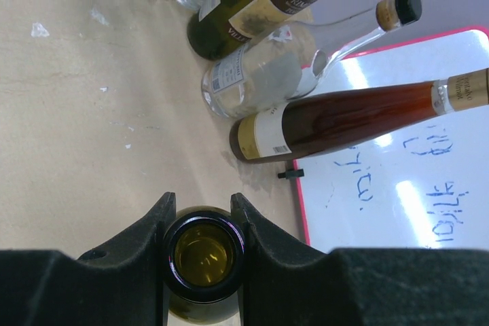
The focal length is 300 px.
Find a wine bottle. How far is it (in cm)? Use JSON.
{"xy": [328, 121], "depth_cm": 31.8}
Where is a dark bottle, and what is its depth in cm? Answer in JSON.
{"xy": [202, 254], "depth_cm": 10.4}
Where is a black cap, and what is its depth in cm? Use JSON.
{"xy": [410, 15], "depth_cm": 23.8}
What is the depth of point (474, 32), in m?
0.421
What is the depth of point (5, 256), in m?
0.034
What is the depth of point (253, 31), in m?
0.350
